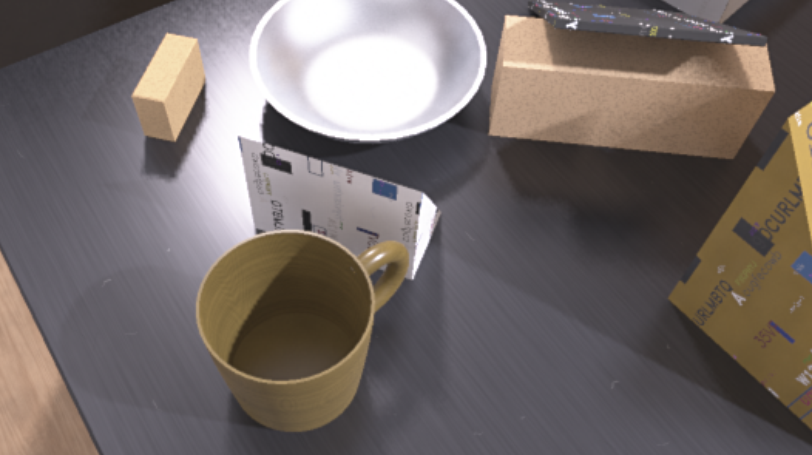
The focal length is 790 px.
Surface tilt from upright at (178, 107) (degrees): 0
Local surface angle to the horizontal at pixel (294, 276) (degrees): 85
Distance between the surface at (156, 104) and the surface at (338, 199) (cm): 12.9
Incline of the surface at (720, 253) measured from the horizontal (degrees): 90
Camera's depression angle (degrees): 54
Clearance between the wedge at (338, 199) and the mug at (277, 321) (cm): 1.1
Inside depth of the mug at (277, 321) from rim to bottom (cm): 6.1
